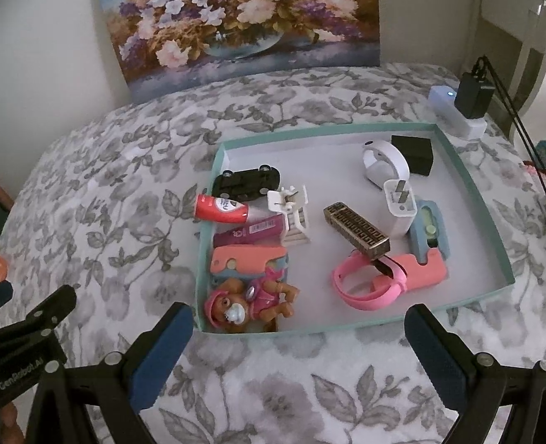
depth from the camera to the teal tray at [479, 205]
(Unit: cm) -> 21.0 centimeters
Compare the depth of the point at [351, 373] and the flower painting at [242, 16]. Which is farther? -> The flower painting at [242, 16]
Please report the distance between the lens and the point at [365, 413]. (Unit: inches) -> 6.1 inches
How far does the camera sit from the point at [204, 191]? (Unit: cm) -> 32.0 centimeters
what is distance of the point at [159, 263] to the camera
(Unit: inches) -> 10.8 inches
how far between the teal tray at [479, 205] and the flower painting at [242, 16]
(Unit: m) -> 0.521 meters
